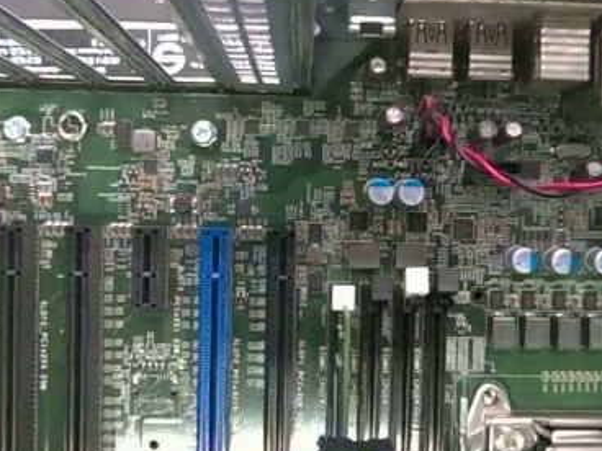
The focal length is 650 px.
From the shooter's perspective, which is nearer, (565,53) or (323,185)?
(565,53)

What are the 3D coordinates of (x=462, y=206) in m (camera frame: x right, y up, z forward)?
(0.053, 0.006, 0.208)

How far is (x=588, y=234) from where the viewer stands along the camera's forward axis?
0.208m

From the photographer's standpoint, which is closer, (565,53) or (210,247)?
(565,53)

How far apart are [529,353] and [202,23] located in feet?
0.486

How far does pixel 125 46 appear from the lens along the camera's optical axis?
0.156 metres

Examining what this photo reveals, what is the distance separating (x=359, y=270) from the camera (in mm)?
208

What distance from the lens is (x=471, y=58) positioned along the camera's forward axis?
7.51 inches

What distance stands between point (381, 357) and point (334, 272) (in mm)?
31

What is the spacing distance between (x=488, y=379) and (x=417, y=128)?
8.5 centimetres

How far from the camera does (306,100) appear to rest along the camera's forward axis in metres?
0.207

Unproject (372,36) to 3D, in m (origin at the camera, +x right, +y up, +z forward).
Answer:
(0.021, 0.056, 0.189)

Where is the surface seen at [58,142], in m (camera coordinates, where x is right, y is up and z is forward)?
(-0.077, 0.026, 0.208)

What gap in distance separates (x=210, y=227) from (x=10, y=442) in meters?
0.091

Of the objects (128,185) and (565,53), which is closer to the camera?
(565,53)

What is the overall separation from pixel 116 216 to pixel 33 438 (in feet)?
0.248

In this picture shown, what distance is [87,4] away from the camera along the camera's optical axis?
0.126m

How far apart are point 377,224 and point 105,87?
0.316 ft

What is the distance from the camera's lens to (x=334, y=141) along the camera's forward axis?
0.681 ft

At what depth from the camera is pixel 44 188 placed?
208mm

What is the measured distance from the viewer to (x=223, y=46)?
15.0cm
